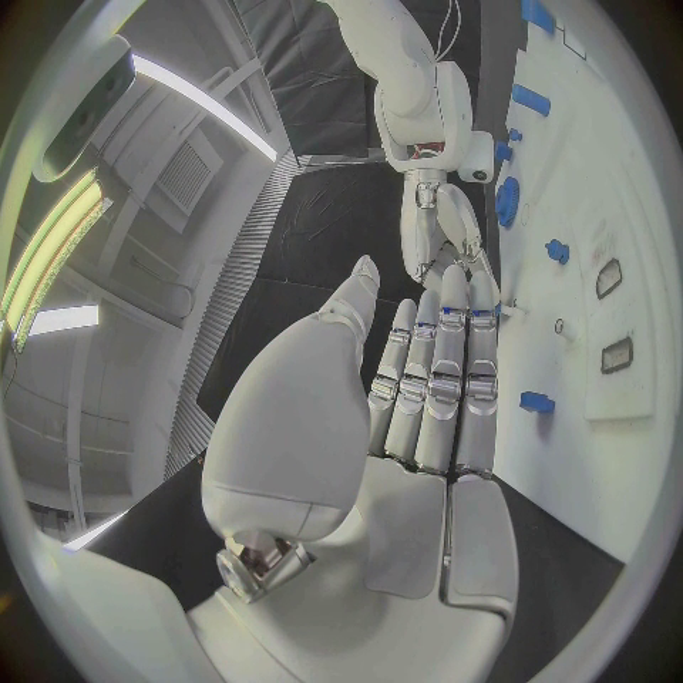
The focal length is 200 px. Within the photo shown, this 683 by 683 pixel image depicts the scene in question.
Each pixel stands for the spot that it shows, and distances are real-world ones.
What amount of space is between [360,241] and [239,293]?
97.3 centimetres

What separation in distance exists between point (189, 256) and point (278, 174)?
124.8 cm

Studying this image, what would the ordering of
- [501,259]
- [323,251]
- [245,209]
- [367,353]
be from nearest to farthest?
[501,259]
[367,353]
[323,251]
[245,209]

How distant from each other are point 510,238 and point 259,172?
7.588ft

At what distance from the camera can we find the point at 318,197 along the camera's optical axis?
3.647 ft

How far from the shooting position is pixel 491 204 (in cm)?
28.5

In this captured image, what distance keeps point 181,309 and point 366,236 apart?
192.0 centimetres

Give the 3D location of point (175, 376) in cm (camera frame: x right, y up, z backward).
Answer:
(-162.8, -25.5, -142.1)

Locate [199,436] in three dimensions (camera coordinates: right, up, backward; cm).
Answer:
(-111.3, -56.8, -116.5)

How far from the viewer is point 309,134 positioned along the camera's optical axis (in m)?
1.039

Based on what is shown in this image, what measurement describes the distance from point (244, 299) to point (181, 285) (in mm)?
1230

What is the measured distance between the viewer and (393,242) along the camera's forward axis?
2.762 ft

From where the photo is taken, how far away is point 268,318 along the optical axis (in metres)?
1.044

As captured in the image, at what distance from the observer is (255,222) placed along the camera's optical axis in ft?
4.771

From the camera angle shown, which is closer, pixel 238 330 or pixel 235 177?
pixel 238 330

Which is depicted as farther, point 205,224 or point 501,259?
point 205,224

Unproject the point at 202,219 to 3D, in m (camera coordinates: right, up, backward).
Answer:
(-1.720, 1.186, -1.777)

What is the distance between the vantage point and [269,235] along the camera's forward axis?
122.5cm

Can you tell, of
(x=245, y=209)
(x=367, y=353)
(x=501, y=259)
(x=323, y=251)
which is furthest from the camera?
(x=245, y=209)

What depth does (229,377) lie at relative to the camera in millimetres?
1043

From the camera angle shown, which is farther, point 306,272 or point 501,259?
point 306,272

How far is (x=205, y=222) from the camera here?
1.755 m

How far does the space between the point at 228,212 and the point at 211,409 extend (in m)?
1.627
